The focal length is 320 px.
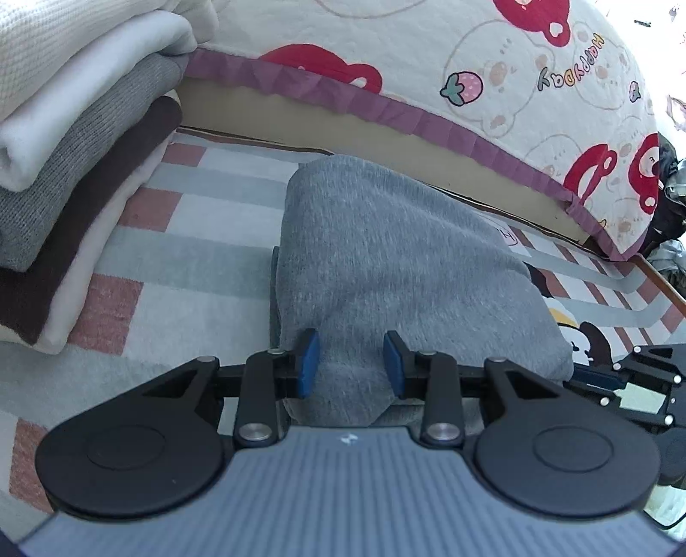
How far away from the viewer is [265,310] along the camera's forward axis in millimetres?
261

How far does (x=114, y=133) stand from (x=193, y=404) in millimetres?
180

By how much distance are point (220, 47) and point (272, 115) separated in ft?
0.454

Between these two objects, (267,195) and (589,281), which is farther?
(589,281)

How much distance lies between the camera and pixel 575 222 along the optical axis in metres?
0.711

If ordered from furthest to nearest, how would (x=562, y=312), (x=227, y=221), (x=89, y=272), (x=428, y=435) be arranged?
(x=562, y=312)
(x=227, y=221)
(x=89, y=272)
(x=428, y=435)

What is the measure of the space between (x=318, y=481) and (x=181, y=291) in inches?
9.17

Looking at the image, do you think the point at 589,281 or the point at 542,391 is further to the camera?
the point at 589,281

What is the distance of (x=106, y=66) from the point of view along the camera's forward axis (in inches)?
3.96

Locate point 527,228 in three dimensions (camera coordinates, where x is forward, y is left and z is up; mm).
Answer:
(652, -411, 90)

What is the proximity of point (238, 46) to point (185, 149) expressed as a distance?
165mm

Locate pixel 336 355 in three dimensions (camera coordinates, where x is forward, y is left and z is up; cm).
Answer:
(15.1, 0.5, -4.2)

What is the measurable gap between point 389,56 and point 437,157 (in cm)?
20.3

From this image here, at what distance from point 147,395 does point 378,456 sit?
0.063m

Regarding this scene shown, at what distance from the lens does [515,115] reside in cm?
48.7

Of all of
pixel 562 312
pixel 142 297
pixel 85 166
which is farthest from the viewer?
pixel 562 312

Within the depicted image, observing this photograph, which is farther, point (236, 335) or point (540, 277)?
point (540, 277)

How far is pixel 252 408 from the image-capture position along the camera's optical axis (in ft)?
0.228

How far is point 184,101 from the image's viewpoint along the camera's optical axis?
39.4 centimetres

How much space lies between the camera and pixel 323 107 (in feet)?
1.467

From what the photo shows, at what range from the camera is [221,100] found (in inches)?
16.09

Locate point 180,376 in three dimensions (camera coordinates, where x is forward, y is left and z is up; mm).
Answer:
(82, 49, -32)

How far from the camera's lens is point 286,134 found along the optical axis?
468mm
